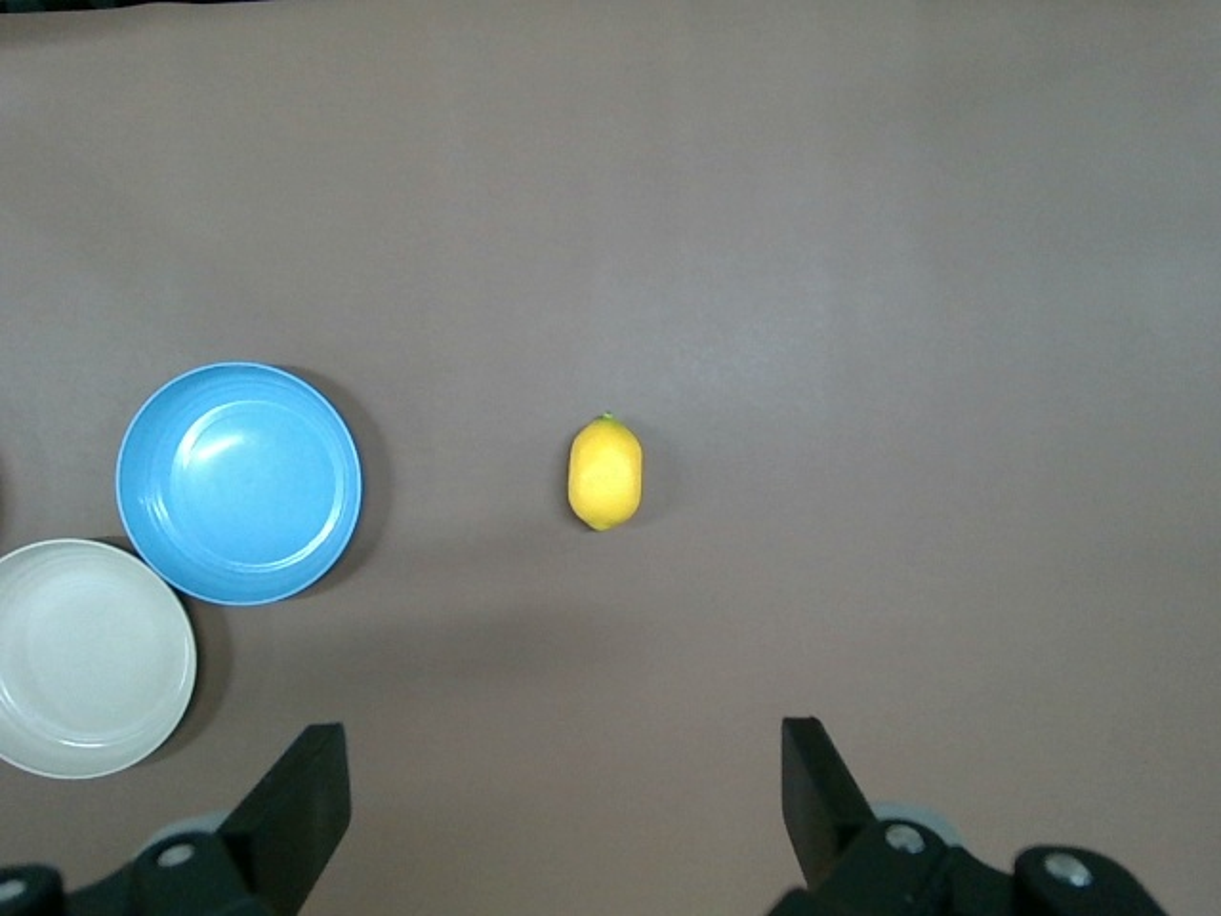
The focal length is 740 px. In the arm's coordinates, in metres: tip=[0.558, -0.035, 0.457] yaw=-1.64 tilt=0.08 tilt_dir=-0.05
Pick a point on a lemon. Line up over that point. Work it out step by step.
Lemon: pixel (607, 457)
Going straight down, the gripper lands at: (597, 519)
Offset right in the picture ≈ 0.009 m
Offset up in the picture ≈ 0.049 m
Picture right, in the arm's axes = (cos(yaw), sin(yaw)) = (cos(-1.64), sin(-1.64)) = (-0.069, -0.998)
Picture up, in the arm's axes = (-sin(yaw), cos(yaw)) = (0.998, -0.069)
Move = offset right × picture right + offset up × picture up = 0.009 × (-0.069, -0.998) + 0.049 × (0.998, -0.069) = (0.048, -0.012) m
New position = tip + move = (0.558, -0.035) + (0.048, -0.012) = (0.606, -0.047) m
Length of the move = √(0.048² + (-0.012)²) = 0.049 m
Lined up to begin with (within 0.02 m)? 0.049 ≥ 0.02, so no
